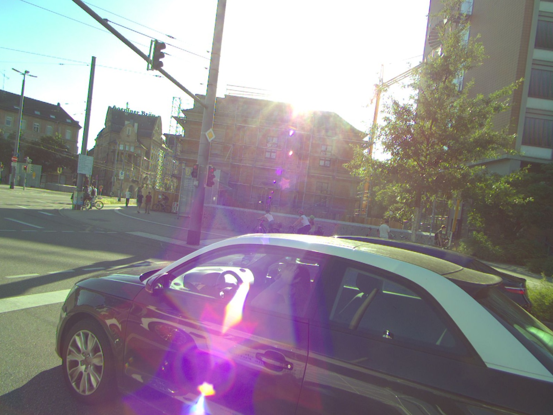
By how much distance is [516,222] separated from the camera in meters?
25.3

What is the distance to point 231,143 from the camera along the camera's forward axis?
38.2 meters

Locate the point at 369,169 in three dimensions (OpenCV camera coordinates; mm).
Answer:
(3070, -1212, 11462)

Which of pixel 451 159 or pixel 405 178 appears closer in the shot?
pixel 451 159

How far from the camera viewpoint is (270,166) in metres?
37.5

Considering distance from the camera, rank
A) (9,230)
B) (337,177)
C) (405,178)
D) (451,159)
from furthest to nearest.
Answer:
1. (337,177)
2. (9,230)
3. (405,178)
4. (451,159)

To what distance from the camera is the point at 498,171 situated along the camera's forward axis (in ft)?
92.5

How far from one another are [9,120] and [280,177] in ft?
235

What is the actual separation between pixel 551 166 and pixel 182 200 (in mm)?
27197

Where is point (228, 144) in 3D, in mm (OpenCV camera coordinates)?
(-5193, -6572, 37002)

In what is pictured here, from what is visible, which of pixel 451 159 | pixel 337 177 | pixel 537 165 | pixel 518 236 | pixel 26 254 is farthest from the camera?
pixel 337 177

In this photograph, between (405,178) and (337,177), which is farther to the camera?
(337,177)

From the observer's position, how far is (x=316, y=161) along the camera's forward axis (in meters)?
38.5

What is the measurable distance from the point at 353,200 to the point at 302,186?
19.2 feet

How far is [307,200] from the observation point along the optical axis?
38409 mm

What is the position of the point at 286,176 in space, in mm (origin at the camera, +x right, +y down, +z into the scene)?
(1065, -3228, 37602)

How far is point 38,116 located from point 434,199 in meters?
92.2

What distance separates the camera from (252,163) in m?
37.5

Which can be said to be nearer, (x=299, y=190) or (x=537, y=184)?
(x=537, y=184)

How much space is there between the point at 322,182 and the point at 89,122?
935 inches

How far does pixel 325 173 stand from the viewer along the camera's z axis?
1514 inches

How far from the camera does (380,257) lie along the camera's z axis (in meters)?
1.82

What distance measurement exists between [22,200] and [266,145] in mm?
22295
